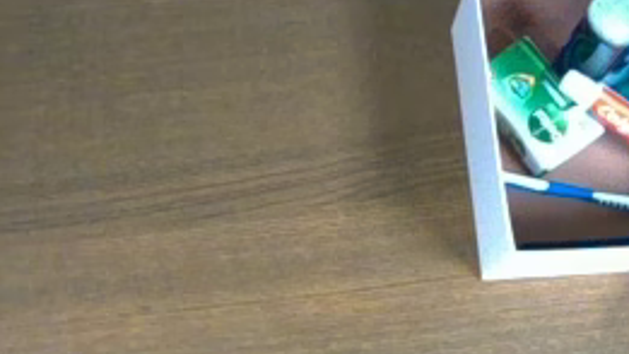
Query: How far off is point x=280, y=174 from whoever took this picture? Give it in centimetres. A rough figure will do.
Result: 56
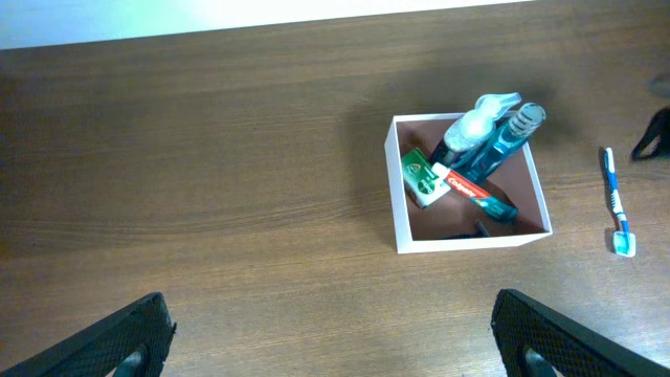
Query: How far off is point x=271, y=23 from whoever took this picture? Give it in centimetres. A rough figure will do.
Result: 68
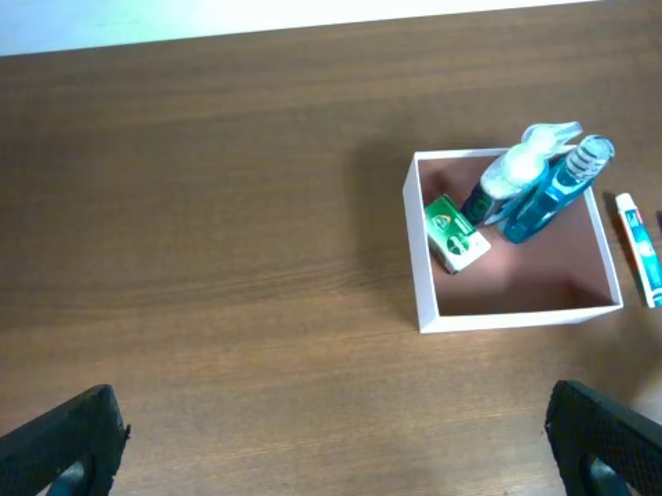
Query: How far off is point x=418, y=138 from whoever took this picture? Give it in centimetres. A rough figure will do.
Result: 62
